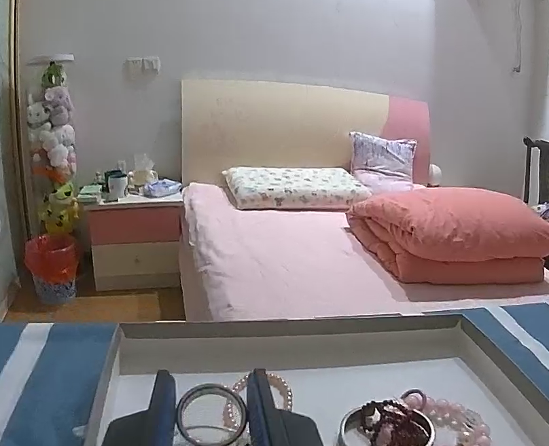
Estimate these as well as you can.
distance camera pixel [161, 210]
1.876 m

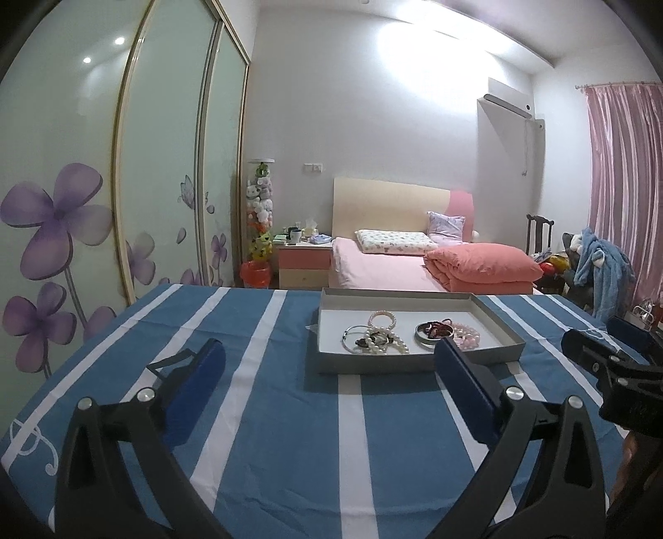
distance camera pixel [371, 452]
0.196 m

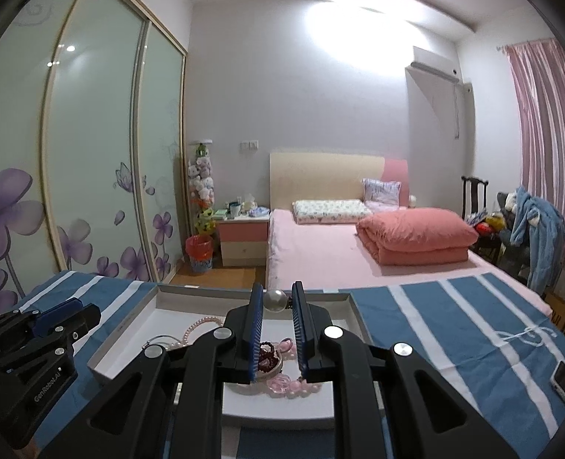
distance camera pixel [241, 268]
2.050 m

